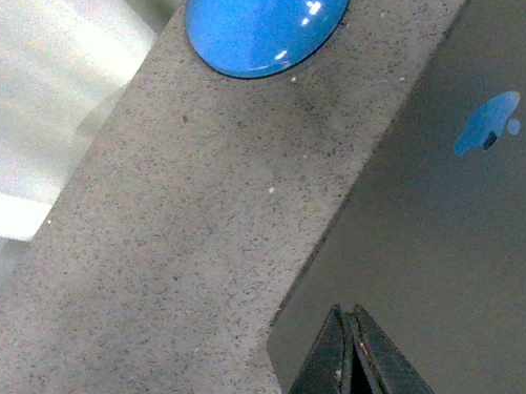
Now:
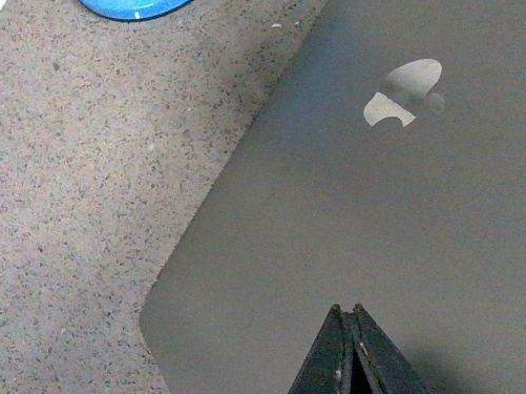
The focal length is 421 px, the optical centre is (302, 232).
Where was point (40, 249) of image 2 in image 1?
[175, 278]
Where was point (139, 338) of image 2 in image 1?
[264, 360]
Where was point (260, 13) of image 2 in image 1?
[368, 70]
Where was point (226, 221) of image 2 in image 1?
[342, 258]
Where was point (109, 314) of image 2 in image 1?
[237, 337]
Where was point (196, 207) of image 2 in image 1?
[314, 245]
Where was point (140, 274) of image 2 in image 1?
[264, 303]
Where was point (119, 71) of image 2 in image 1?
[240, 123]
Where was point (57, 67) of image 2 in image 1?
[186, 120]
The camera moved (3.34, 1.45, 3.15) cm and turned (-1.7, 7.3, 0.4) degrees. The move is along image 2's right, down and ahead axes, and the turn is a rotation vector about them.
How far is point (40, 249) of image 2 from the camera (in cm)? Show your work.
Match in image 1: (175, 278)
Lens distortion: small
Corrected for the turn = (175, 278) rotated by (1.7, -7.3, -0.4) degrees = (115, 268)
Parallax in x = 115 - 40 = 75 px
Pixels from centre = 115 - 302 = -187 px
Depth = (focal length * move right - pixels from centre * move ahead) / parallax = (421 * 3.34 - (-187) * 3.15) / 75 = (1406.14 - (-589.05)) / 75 = 1995.19 / 75 = 26.6 cm
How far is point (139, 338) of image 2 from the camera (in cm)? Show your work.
Match in image 1: (264, 360)
Lens distortion: small
Corrected for the turn = (264, 360) rotated by (1.7, -7.3, -0.4) degrees = (210, 349)
Parallax in x = 210 - 139 = 71 px
Pixels from centre = 210 - 302 = -92 px
Depth = (focal length * move right - pixels from centre * move ahead) / parallax = (421 * 3.34 - (-92) * 3.15) / 71 = (1406.14 - (-289.8)) / 71 = 1695.94 / 71 = 23.9 cm
